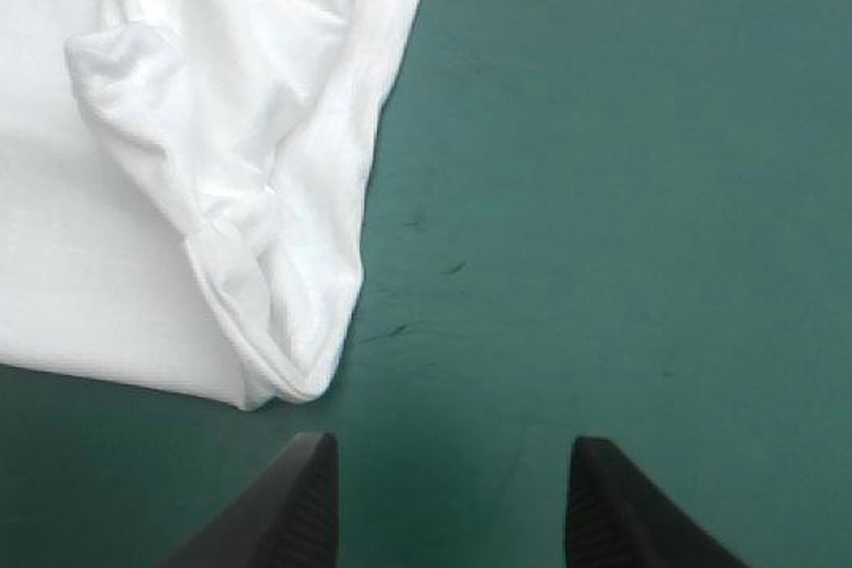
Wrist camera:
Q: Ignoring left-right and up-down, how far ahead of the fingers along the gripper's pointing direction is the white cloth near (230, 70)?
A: 20.4 cm
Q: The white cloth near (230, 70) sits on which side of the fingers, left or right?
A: left
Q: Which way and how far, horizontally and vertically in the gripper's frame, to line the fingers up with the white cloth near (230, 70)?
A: 8.4 cm left, then 4.5 cm up
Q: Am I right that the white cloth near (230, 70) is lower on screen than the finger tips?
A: no
